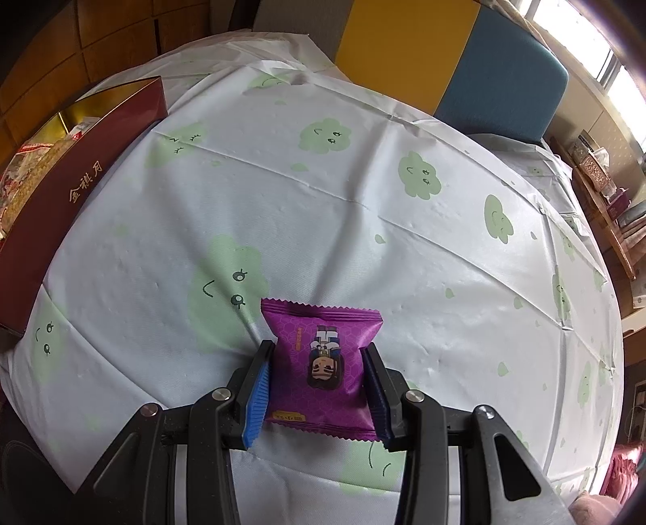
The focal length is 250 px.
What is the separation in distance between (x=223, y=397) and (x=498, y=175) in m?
0.359

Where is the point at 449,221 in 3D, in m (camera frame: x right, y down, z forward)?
(0.110, -0.050, 0.182)

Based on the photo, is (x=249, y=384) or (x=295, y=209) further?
(x=295, y=209)

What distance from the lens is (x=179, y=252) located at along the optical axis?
132mm

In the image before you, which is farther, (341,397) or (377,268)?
(377,268)

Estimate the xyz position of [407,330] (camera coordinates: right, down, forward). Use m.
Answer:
(0.053, 0.028, 0.137)

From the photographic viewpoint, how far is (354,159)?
0.191 m

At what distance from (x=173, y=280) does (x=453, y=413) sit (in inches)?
5.88

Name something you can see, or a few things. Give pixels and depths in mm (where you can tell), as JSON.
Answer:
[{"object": "cluttered shelf", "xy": [606, 182]}, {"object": "purple snack packet", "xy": [323, 364], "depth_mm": 96}, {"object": "cloud-print tablecloth", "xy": [363, 202], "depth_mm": 172}]

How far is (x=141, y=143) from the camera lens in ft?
0.524

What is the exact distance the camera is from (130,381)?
0.317 feet

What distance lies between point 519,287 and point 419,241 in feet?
0.378

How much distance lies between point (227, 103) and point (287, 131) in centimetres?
8.7

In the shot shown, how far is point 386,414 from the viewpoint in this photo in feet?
0.229

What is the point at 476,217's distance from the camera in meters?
0.193

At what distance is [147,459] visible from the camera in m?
0.043

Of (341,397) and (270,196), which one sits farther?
(270,196)

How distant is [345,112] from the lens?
0.224 meters
